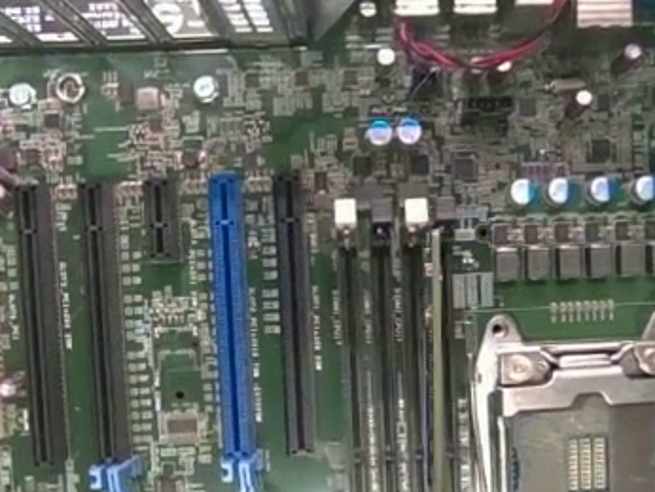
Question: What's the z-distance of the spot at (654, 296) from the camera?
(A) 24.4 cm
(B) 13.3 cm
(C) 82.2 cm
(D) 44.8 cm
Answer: (A) 24.4 cm

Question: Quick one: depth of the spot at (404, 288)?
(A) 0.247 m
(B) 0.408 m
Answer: (A) 0.247 m

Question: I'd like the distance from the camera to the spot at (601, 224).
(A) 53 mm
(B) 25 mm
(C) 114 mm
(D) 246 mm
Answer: (D) 246 mm

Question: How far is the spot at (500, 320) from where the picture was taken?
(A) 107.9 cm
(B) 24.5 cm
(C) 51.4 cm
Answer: (B) 24.5 cm

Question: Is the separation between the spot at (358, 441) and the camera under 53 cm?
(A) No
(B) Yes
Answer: (B) Yes

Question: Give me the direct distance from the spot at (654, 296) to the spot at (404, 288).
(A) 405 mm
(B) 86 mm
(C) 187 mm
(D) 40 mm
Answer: (B) 86 mm

